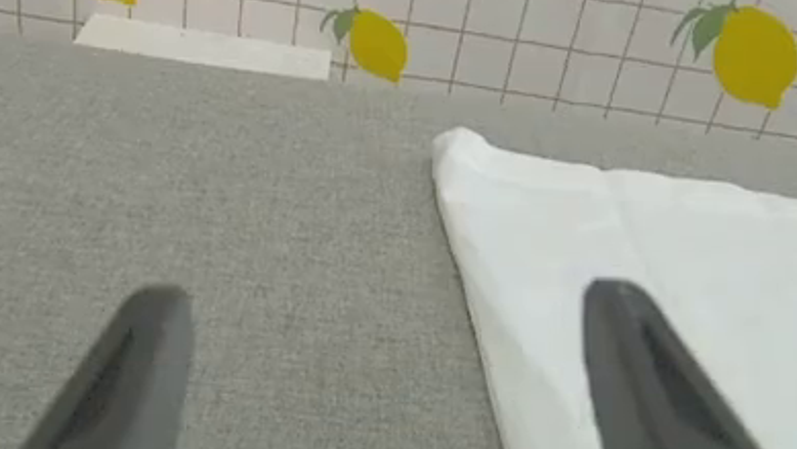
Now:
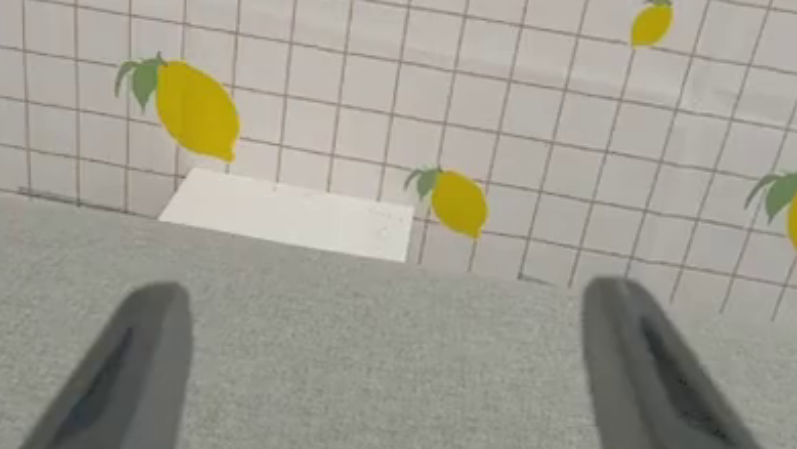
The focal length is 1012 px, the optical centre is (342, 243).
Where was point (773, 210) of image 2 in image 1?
[699, 45]
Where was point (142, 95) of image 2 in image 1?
out of view
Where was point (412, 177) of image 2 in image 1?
[328, 18]
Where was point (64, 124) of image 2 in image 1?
out of view
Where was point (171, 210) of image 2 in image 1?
[69, 57]
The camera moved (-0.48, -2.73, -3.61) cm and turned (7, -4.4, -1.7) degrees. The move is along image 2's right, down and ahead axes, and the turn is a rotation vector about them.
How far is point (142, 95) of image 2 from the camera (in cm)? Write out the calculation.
Same point in image 1: out of view, so can't triangulate
Estimated depth ≈ 96.3 cm
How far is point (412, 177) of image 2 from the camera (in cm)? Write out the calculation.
Same point in image 1: (328, 18)
Lens distortion: small
Without the rotation = (328, 18) rotated by (-7, 4.4, 1.7) degrees = (410, 145)
Shift in y = 145 - 177 = -32 px
Pixels from centre = 145 - 243 = -98 px
Depth = (focal length * move down - pixels from centre * move ahead) / shift = (1012 * (-2.73) - (-98) * (-3.61)) / (-32) = (-2762.76 - 353.78) / (-32) = -3116.54 / (-32) = 97.4 cm
